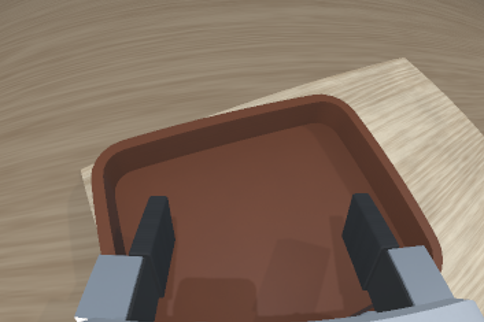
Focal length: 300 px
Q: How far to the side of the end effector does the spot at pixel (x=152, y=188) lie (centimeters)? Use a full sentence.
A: The left/right gap between the gripper fingers and the spot at pixel (x=152, y=188) measures 5.1cm to the left.
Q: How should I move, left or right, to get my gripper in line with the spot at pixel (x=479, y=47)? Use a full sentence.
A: Relative to my fingers, the spot at pixel (x=479, y=47) is on my right.
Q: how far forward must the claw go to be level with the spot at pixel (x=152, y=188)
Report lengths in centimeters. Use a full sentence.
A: Projected onto the approach axis, the distance from the fingertips to the spot at pixel (x=152, y=188) comes to 2.9cm.
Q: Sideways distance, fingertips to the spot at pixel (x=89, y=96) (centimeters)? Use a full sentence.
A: Laterally, the spot at pixel (x=89, y=96) lies away from the gripper tips by 11.1cm to the left.
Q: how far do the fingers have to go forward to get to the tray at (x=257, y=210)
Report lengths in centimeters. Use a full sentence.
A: To be level with the tray at (x=257, y=210), the gripper must still advance 2.0cm.
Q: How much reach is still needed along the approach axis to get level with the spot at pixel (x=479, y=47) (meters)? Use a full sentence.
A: Moving straight along its axis, the tool tip reaches the level of the spot at pixel (x=479, y=47) after 0.246m.
